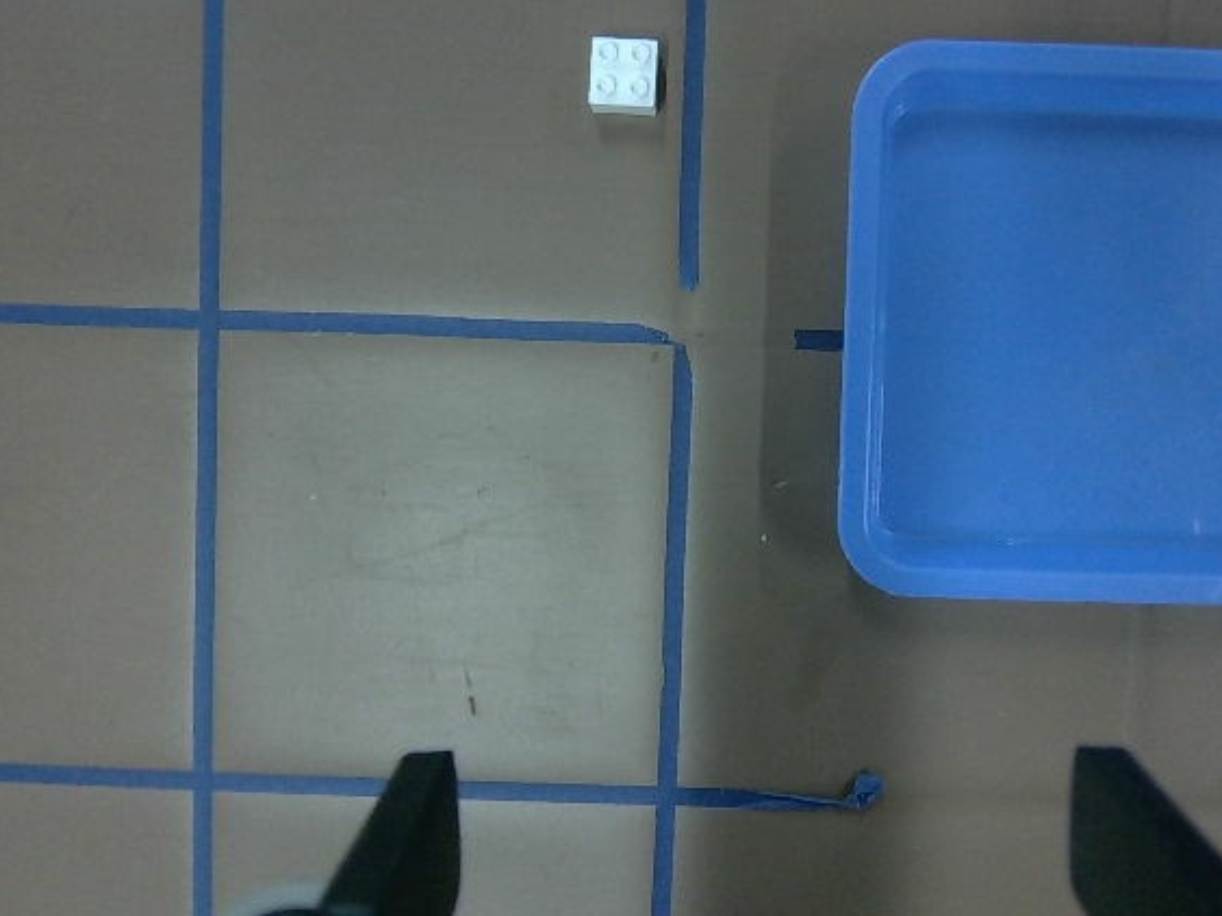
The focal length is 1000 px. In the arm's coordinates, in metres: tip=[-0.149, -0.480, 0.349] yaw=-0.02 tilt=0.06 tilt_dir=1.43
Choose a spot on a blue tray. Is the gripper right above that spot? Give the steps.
Blue tray: pixel (1112, 313)
Spot straight below the gripper: (711, 476)
Error right in the image ≈ 0.205 m
Error up in the image ≈ 0.081 m
Image right, in the arm's axes = (cos(yaw), sin(yaw)) = (cos(-0.02), sin(-0.02)) = (1.000, -0.020)
Image up, in the arm's axes = (-sin(yaw), cos(yaw)) = (0.020, 1.000)
Move = error right · image right + error up · image up = 0.205 · (1.000, -0.020) + 0.081 · (0.020, 1.000) = (0.207, 0.077) m
Goal = tip + move = (-0.149, -0.480) + (0.207, 0.077) = (0.058, -0.403) m
Distance to move = √(0.207² + 0.077²) = 0.221 m
Lined up (within 0.02 m)? 0.221 ≥ 0.02, so no
